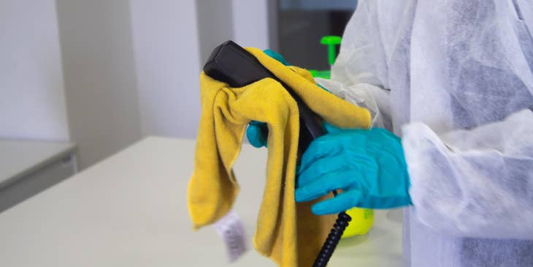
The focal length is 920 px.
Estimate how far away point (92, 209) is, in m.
1.739
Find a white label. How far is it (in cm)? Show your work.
Position in the image: (232, 235)
Endpoints: (228, 212), (237, 258)
Size in the image = √((237 - 228)² + (258 - 212)²) = 47 px
Physical size ≈ 6.2 cm
Depth = focal length · physical size / size in the image = 920 · 6.2 / 47 = 121.4 cm
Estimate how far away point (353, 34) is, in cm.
149.3
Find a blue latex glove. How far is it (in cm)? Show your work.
Position in the image: (354, 170)
Endpoints: (298, 173), (405, 167)
Size in the image = √((405 - 298)² + (173 - 167)²) = 107 px
Physical size ≈ 13.0 cm
Depth = focal length · physical size / size in the image = 920 · 13.0 / 107 = 111.8 cm
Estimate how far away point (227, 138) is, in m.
1.140
